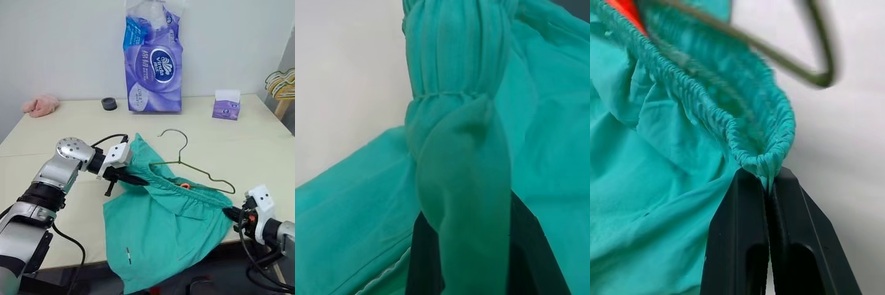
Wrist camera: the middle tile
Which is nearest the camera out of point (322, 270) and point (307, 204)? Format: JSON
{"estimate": "point (322, 270)"}
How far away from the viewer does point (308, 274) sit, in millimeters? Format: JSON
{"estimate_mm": 125}
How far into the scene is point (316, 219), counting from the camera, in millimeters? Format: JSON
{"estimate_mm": 136}
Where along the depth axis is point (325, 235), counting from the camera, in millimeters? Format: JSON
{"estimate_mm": 131}
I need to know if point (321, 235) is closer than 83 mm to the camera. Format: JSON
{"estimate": false}
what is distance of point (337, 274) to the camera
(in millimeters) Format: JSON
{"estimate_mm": 121}
